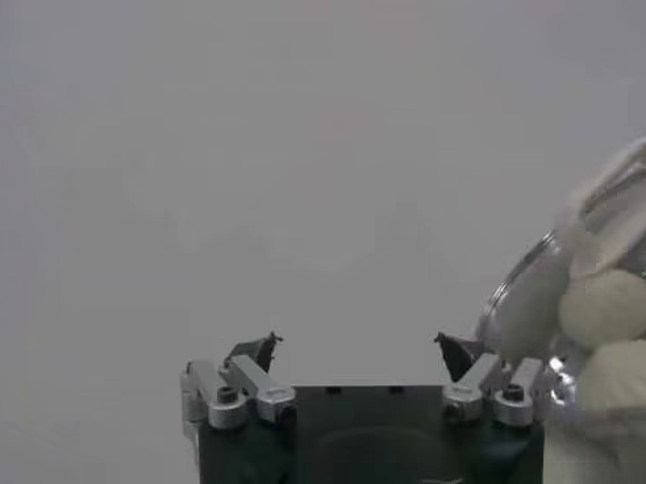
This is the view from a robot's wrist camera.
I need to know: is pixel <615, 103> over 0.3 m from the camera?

Yes

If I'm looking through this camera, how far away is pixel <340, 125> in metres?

About 0.532 m from the camera.

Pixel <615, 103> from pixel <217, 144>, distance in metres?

Looks like 0.514 m.

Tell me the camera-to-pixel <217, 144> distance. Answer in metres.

Approximately 0.523 m.

